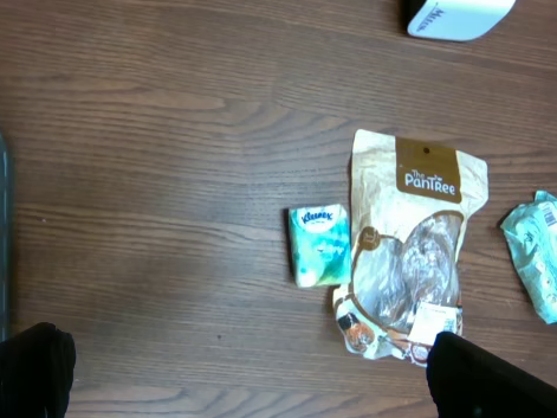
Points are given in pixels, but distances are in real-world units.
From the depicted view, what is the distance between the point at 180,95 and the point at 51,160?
0.448ft

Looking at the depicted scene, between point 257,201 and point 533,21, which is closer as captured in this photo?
point 257,201

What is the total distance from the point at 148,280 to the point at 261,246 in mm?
115

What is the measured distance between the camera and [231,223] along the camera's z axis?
378mm

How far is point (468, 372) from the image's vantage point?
8.3 centimetres

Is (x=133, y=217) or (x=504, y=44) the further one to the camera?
(x=504, y=44)

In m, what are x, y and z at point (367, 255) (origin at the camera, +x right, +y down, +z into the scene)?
(0.086, 0.045, 0.385)

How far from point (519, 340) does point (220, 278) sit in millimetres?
341

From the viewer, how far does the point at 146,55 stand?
1.197 ft

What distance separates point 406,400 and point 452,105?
32.1 cm

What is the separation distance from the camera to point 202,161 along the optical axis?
37.4 centimetres

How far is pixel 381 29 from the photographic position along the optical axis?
1.382ft

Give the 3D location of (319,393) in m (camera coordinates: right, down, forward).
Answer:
(0.041, 0.188, 0.393)

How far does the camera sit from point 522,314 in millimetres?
447

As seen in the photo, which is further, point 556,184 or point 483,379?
point 556,184

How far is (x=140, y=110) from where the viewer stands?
36.2cm

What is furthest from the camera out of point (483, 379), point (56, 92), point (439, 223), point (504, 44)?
point (504, 44)

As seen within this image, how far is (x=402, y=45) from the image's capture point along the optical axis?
1.397ft

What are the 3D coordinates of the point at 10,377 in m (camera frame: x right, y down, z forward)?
(-0.053, 0.033, 0.070)

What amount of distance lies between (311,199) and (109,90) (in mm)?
225

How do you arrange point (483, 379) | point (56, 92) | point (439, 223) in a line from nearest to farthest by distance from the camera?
point (483, 379) < point (56, 92) < point (439, 223)

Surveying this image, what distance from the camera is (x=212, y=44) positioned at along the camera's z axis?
1.246 ft

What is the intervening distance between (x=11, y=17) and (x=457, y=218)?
472mm
